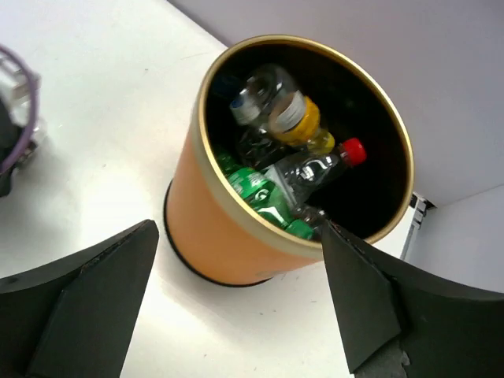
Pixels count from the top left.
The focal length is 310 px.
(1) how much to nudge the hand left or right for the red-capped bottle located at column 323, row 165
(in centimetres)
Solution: right: 8.8
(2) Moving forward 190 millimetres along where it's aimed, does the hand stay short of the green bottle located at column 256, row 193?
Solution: No
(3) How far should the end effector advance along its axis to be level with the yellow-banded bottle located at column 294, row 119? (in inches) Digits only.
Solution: 7.6
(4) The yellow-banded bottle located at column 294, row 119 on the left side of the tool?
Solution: No
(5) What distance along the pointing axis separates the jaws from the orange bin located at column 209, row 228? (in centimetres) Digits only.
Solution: 8.2
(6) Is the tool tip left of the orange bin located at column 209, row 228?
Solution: No
